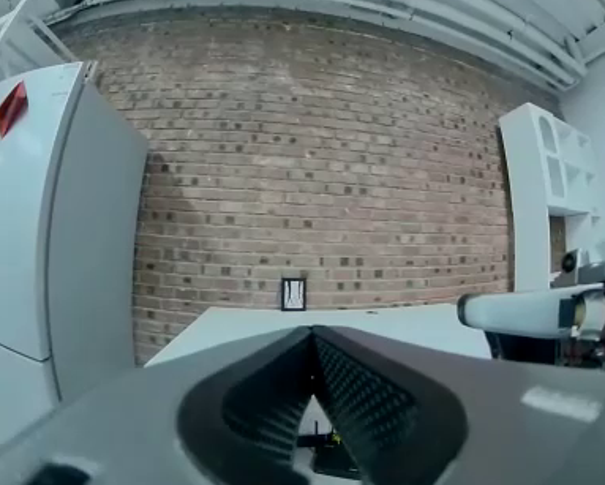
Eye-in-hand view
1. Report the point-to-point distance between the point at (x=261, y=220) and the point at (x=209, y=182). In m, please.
0.312
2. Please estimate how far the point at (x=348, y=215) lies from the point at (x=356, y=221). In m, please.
0.051
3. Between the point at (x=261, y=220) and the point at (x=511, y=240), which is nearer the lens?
point at (x=261, y=220)
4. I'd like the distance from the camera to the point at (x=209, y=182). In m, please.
1.069
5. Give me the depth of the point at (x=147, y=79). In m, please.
1.016
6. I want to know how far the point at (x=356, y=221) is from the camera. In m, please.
1.155
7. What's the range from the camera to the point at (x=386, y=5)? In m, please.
1.025
